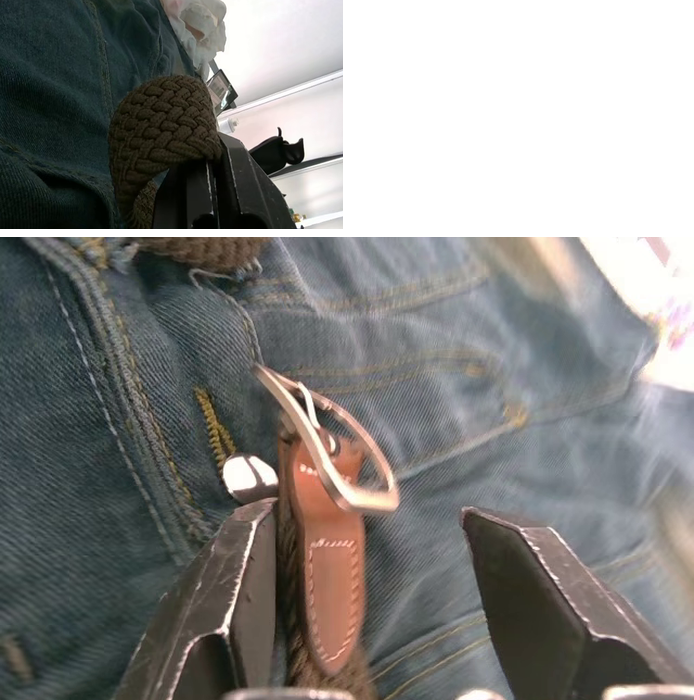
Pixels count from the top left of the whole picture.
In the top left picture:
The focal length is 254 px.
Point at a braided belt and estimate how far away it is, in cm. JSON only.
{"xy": [163, 127], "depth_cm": 7.5}
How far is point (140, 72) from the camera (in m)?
0.280
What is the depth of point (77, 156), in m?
0.137
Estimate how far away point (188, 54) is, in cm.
57.6
